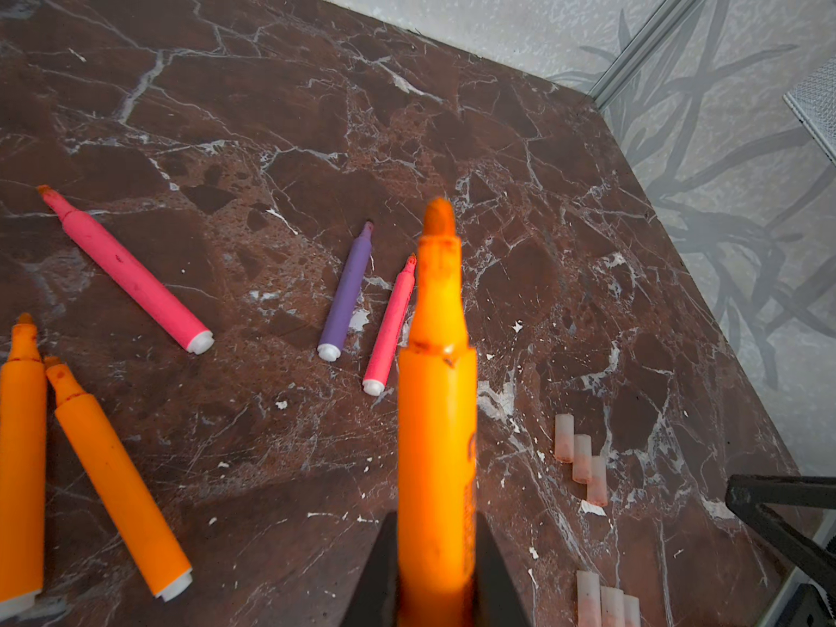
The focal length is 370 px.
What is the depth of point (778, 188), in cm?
54.4
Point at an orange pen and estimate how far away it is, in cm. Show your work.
Location: (437, 359)
Opposite edges: (398, 426), (475, 426)
Span in pixels = 475 − 398 = 77 px
True span ≈ 1.4 cm
Depth = focal length × true span ÷ span in pixels = 370 × 1.4 ÷ 77 = 6.7 cm
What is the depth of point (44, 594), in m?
0.154
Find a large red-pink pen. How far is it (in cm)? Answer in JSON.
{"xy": [96, 241], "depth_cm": 20.4}
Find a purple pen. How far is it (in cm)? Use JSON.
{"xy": [336, 330], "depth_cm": 24.8}
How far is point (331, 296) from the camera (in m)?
0.272
